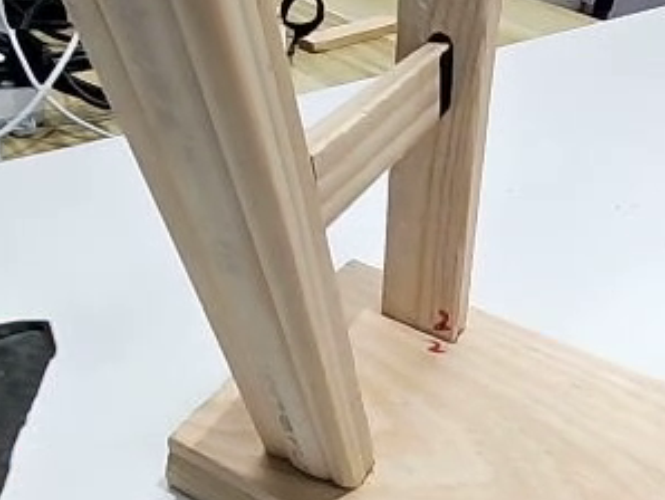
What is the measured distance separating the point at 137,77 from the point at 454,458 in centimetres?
17.3

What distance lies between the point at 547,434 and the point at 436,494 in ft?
0.180

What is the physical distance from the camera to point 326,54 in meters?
0.681

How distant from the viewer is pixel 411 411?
0.821ft

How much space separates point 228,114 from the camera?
0.114 meters

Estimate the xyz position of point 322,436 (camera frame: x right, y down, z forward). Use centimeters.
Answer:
(-0.3, 5.5, 19.5)

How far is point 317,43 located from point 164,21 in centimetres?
60.0

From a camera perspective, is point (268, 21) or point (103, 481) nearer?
point (268, 21)

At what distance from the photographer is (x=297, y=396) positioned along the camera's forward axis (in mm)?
174

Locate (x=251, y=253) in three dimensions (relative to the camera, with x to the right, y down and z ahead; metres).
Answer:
(-0.015, 0.001, 0.128)

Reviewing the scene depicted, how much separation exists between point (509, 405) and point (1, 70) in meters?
0.405

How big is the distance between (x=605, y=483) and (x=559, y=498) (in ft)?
0.068

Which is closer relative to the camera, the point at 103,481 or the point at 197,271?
the point at 197,271

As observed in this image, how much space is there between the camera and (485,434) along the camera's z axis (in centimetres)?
24.3

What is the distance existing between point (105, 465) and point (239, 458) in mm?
58

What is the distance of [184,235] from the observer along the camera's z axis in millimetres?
135

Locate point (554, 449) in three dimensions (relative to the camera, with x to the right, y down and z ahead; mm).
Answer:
(82, 74, 238)

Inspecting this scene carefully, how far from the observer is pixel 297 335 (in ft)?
0.479

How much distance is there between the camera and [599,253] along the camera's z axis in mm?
407

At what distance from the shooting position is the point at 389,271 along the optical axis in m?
0.279
